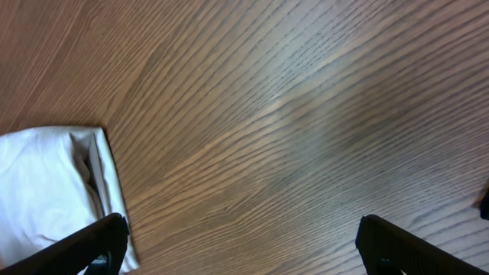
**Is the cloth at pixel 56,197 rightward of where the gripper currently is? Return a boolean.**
False

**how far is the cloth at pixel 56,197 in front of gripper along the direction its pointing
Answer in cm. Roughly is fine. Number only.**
20

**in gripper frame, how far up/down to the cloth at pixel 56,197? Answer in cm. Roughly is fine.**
down 15

